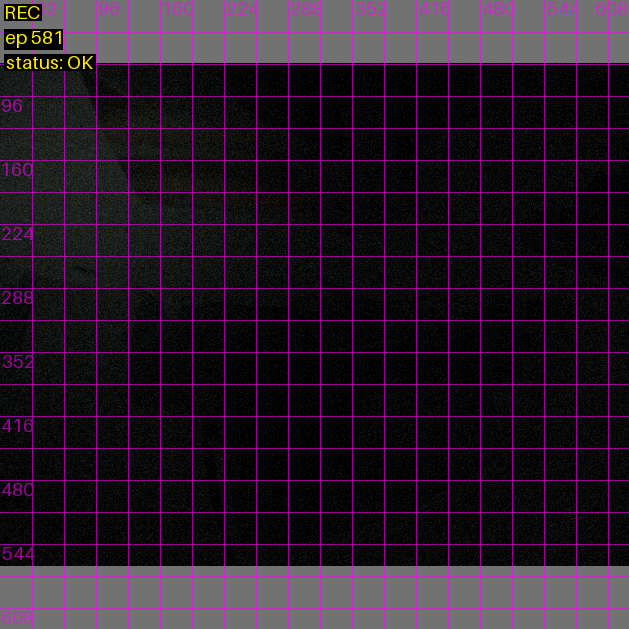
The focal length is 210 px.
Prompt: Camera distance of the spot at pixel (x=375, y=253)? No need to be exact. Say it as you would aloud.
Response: two hundred seventy-five millimetres

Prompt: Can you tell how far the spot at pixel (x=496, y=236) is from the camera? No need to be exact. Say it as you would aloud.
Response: two hundred fifteen millimetres

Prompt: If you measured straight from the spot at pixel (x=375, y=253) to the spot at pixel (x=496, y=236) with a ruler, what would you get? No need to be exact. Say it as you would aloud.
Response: one hundred eighty-one millimetres

